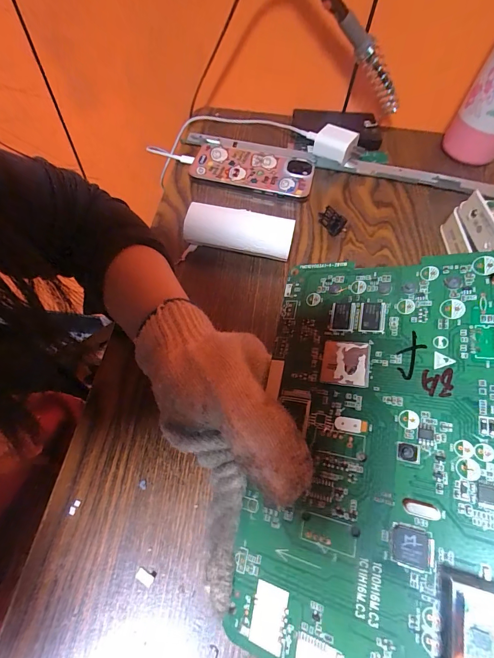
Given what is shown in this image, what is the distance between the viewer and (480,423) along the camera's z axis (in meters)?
0.115

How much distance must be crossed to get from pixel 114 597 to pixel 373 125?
549 millimetres

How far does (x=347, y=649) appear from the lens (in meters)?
0.109

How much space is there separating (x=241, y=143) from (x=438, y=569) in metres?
0.453

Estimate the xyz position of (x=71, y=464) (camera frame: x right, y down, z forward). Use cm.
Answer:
(-12.4, 9.6, 23.2)

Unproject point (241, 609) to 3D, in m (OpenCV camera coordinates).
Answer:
(-0.002, 0.109, 0.127)

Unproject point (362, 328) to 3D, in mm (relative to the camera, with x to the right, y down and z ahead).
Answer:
(52, 0, 146)

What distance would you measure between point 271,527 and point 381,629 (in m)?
0.046

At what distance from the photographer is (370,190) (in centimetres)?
39.0

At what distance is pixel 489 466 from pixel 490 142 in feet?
1.400

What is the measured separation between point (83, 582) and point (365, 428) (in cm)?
19.8

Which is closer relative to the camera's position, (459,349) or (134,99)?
(459,349)

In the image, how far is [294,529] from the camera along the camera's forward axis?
129mm

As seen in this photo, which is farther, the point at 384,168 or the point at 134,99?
the point at 134,99

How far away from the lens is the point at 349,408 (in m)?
0.137

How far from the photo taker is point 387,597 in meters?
0.109

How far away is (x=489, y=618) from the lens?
0.318 ft

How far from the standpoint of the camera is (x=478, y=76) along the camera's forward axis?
0.356 meters

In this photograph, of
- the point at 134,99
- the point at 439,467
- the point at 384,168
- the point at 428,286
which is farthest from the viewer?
the point at 134,99

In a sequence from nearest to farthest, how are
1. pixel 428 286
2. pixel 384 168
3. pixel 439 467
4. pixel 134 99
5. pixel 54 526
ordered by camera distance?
1. pixel 439 467
2. pixel 428 286
3. pixel 54 526
4. pixel 384 168
5. pixel 134 99

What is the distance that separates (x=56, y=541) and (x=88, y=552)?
2.2 cm

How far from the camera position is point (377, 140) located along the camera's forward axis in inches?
16.74

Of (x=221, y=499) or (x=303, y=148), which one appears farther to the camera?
(x=303, y=148)
